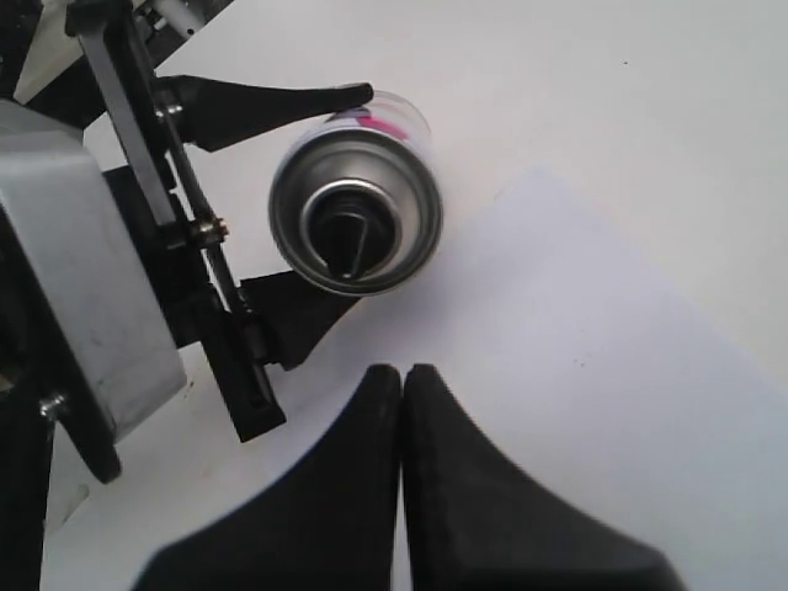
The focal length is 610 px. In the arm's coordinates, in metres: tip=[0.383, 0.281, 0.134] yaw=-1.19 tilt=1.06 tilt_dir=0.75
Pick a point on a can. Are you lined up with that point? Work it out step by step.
Can: at (353, 206)
Where the gripper would land if lowered straight down: (612, 559)
Offset right in the picture ≈ -0.025 m
Offset up in the picture ≈ 0.081 m
Picture right, in the arm's axes = (cos(yaw), sin(yaw)) = (cos(-1.19), sin(-1.19)) = (0.372, -0.928)
Picture up, in the arm's axes = (-sin(yaw), cos(yaw)) = (0.928, 0.372)
Move = offset right × picture right + offset up × picture up = -0.025 × (0.372, -0.928) + 0.081 × (0.928, 0.372) = (0.066, 0.053) m
New position = tip + move = (0.383, 0.281) + (0.066, 0.053) = (0.449, 0.334) m
Length of the move = √(0.066² + 0.053²) = 0.085 m
Lined up (within 0.02 m)? 0.085 ≥ 0.02, so no
